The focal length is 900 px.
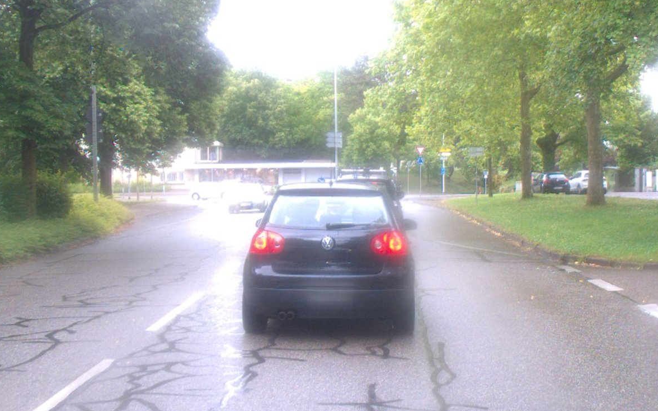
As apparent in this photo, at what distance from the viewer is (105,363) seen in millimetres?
7633

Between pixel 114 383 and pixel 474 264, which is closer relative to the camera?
pixel 114 383

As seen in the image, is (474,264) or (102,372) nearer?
(102,372)

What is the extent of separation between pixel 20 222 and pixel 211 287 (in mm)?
11288

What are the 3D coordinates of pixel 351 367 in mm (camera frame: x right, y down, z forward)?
(204, 1392, 8218)

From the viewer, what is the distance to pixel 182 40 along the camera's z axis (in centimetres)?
2279

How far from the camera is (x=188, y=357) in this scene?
796 centimetres

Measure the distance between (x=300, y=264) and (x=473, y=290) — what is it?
15.6 feet

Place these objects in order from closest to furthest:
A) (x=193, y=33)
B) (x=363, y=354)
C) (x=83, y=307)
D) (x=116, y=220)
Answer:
(x=363, y=354) < (x=83, y=307) < (x=193, y=33) < (x=116, y=220)

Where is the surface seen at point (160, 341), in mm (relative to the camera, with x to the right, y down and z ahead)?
(-1590, 1226, 8678)

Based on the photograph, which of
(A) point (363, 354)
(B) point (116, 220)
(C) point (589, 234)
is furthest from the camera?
(B) point (116, 220)

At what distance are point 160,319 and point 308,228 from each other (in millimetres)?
2425

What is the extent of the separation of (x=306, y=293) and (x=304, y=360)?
59 cm

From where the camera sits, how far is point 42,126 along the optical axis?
2170 cm

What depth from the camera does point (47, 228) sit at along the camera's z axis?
22088 mm

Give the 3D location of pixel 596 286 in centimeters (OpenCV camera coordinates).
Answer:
(391, 114, 1307)

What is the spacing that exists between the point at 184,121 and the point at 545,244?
36170 millimetres

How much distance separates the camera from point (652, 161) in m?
72.8

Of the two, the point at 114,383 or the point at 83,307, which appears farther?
the point at 83,307

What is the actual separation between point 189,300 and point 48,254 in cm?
1045

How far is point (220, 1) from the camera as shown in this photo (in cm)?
2541

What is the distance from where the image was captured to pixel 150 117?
46335 mm

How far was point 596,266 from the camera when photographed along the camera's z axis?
16605 mm
